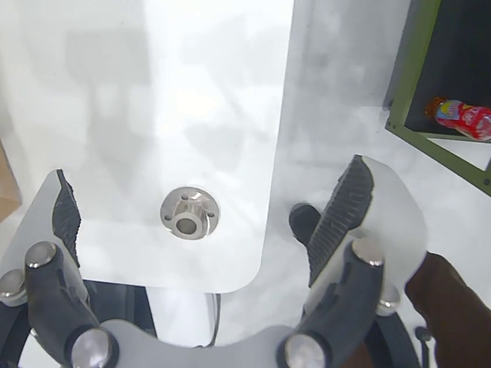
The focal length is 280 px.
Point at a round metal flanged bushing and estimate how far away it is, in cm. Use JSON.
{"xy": [190, 211], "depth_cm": 25.6}
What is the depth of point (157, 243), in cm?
29.4
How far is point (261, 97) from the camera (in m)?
0.22
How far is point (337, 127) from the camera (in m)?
0.83
